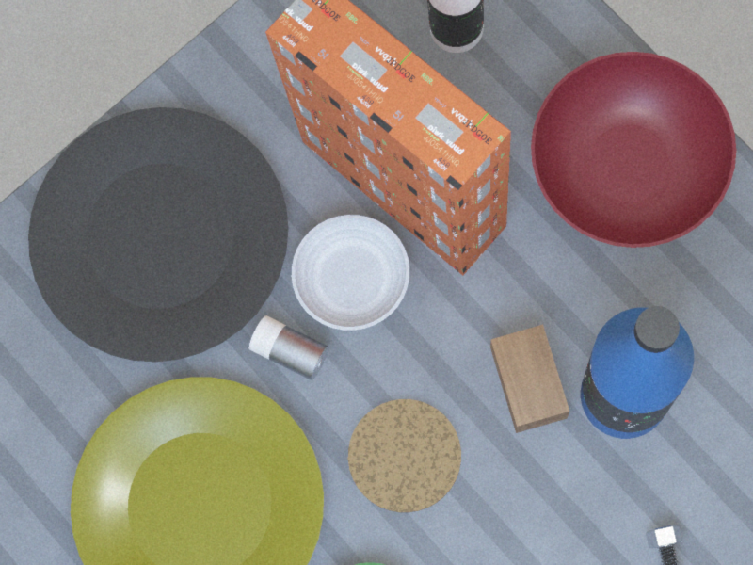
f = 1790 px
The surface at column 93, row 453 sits 1.53m from the camera.
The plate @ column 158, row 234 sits 1.58m from the camera.
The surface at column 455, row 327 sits 1.55m from the camera.
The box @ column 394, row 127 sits 1.30m from the camera.
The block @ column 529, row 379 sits 1.50m from the camera.
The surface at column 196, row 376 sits 1.56m from the camera.
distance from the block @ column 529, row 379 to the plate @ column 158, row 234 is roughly 0.35m
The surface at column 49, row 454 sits 1.55m from the camera.
